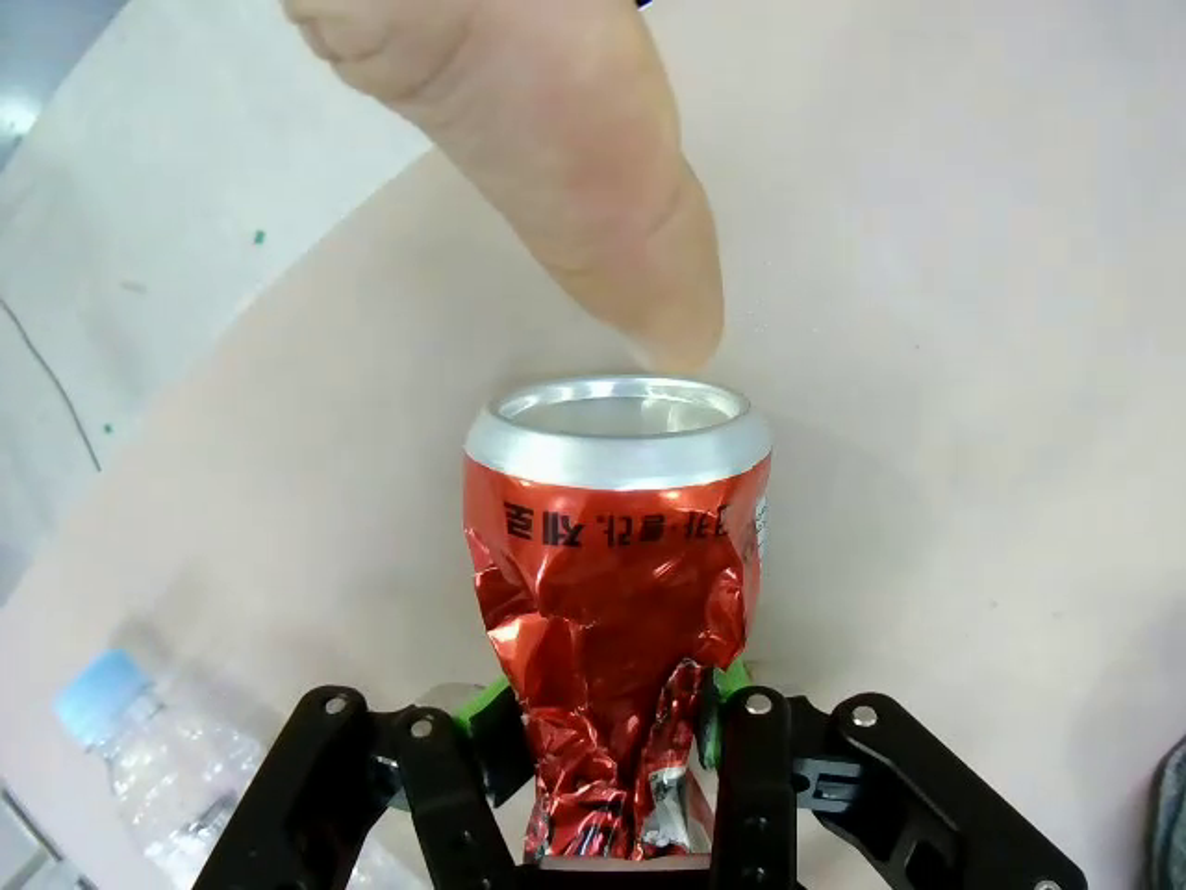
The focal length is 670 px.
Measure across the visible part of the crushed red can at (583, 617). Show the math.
Real span ≈ 4.8 cm
Edges: (484, 617), (751, 617)
Span in the image = 751 - 484 = 267 px
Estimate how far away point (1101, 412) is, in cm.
13.9
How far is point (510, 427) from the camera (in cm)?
10.9
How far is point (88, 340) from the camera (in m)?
1.011
